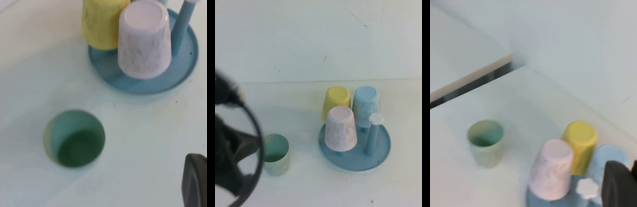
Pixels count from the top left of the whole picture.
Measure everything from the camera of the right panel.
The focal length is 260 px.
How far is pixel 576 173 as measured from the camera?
504 millimetres

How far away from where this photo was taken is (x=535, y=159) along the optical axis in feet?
2.04

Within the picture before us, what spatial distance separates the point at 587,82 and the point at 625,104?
117 millimetres

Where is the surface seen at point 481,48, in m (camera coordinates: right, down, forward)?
(-0.194, -0.203, 0.966)

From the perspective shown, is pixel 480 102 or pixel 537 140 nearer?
pixel 537 140

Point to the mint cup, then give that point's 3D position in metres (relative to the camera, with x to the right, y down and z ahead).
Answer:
(486, 143), at (-0.107, 0.089, 0.580)

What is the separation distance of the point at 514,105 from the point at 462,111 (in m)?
0.15

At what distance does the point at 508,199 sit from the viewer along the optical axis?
0.54 metres

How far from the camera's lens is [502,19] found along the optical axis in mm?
872

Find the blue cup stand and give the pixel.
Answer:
(535, 199)

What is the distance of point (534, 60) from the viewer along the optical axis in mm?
841

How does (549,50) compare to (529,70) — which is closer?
(549,50)

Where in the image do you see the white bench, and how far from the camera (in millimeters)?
[438,173], 574 millimeters

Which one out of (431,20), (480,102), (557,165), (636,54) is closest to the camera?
(557,165)

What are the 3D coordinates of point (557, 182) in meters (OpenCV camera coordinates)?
(0.041, 0.136, 0.443)

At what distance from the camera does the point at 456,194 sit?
0.54 m

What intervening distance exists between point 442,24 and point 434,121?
565 millimetres

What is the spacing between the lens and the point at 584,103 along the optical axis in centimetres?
73.7

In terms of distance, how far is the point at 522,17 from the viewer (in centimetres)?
79.8

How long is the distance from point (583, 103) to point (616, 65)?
0.15 metres
